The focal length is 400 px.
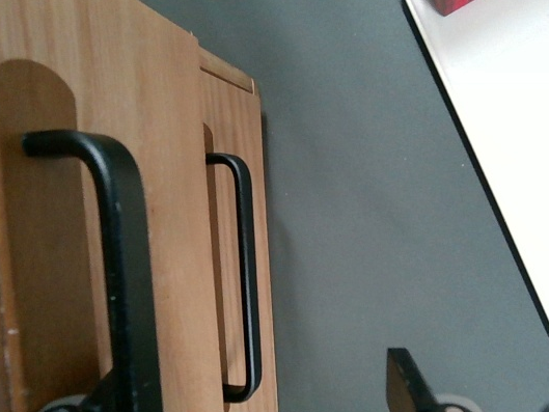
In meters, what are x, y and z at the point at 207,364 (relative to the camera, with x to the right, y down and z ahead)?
(-0.036, 0.084, 0.211)

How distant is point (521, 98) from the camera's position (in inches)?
12.05

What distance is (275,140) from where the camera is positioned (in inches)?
15.14

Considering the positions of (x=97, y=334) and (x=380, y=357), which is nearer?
(x=97, y=334)

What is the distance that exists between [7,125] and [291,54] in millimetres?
289

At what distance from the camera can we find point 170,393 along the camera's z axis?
0.178 m

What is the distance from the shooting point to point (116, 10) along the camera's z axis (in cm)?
17.8

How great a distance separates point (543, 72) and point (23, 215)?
350 mm

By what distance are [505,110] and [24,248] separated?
1.091 ft

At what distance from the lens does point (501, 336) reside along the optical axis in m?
0.325

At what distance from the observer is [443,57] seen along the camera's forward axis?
32.4 centimetres

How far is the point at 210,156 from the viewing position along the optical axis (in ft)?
0.875

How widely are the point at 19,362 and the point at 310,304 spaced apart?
0.293m

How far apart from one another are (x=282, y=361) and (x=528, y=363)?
0.221m

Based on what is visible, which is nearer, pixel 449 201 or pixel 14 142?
pixel 14 142

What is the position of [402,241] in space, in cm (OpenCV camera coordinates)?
(11.3, 3.1, 34.9)

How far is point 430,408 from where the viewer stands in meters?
0.097

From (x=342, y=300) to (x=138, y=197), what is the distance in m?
0.290

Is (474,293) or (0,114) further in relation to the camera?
(474,293)

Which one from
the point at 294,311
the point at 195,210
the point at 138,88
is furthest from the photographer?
the point at 294,311

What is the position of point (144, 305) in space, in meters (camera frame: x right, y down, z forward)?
(-0.037, 0.028, 0.114)

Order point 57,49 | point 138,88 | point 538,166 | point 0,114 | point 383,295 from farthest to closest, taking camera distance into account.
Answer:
point 383,295 > point 538,166 > point 138,88 > point 57,49 > point 0,114

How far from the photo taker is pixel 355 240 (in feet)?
1.196
